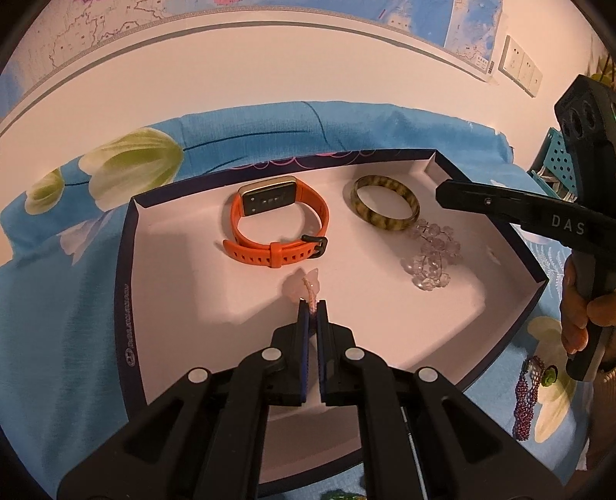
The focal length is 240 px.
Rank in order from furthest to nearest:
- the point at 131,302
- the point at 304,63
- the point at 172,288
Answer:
the point at 304,63 > the point at 172,288 > the point at 131,302

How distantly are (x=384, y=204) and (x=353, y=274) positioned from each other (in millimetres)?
78

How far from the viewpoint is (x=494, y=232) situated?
0.18 meters

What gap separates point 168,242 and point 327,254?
4.41 inches

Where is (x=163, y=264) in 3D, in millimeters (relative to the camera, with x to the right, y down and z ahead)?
(-97, 11, 135)

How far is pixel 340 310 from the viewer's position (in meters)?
0.13

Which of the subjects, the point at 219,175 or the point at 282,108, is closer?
the point at 219,175

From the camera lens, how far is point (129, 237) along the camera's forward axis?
0.12 meters

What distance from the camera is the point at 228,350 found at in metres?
0.11

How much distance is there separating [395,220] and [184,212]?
0.523 ft

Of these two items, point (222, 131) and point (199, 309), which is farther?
point (222, 131)

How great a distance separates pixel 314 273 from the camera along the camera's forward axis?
0.14 metres

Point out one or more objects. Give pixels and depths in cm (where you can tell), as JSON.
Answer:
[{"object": "bangle", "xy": [386, 207]}, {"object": "clear bracelet", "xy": [432, 255]}, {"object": "tray", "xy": [130, 292], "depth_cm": 10.5}]

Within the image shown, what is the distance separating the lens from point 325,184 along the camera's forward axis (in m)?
0.20

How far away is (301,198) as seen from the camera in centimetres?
17.3

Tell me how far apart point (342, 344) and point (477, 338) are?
11.6 cm

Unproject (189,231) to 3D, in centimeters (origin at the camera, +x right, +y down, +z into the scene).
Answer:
(-8.6, -1.2, 15.3)

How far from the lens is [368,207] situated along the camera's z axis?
17.3 centimetres
